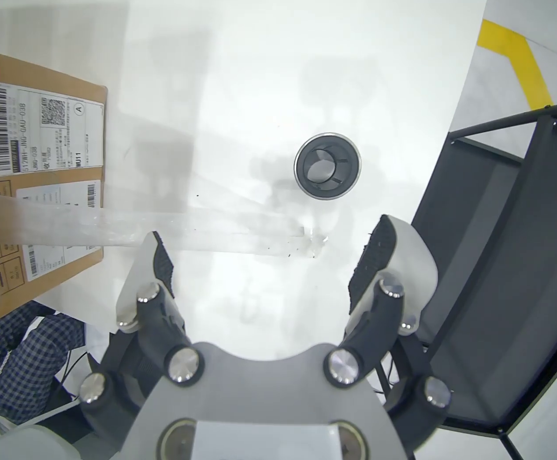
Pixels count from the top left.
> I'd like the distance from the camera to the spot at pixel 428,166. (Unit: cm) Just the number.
21.5
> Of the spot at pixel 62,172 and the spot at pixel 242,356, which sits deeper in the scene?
spot at pixel 242,356
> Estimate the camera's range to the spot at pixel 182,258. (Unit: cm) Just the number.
28.0
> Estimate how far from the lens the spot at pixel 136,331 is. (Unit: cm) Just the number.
7.8
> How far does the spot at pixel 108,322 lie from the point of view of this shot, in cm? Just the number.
33.0
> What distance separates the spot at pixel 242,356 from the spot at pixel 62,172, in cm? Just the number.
33.0
